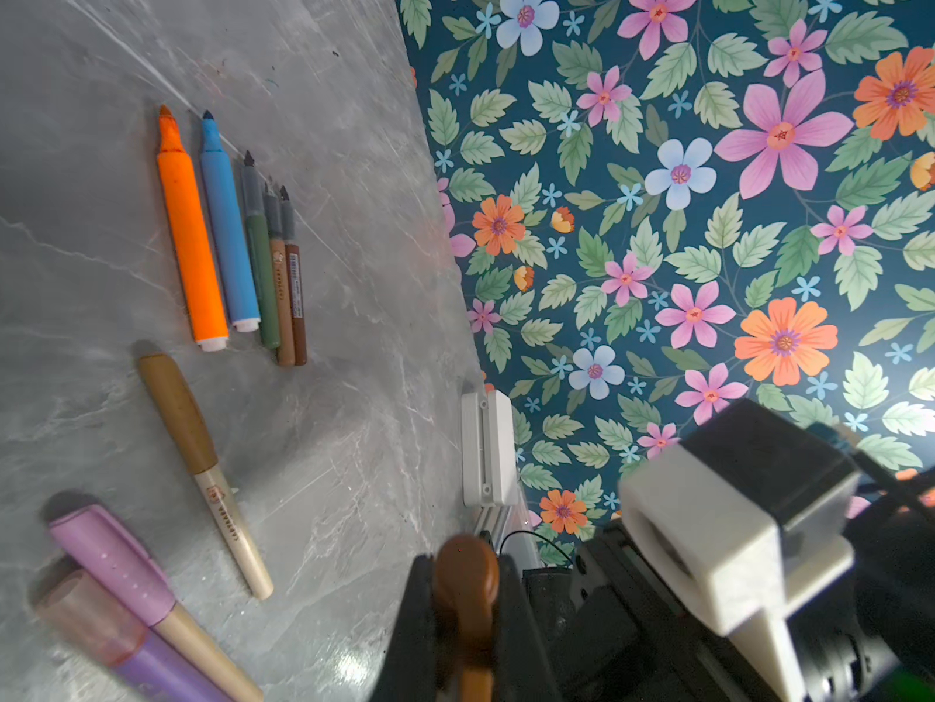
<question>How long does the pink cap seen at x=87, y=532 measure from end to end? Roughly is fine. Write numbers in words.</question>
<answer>Fifty-six millimetres</answer>
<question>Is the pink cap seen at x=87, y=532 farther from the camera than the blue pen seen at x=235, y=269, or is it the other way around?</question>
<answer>The blue pen</answer>
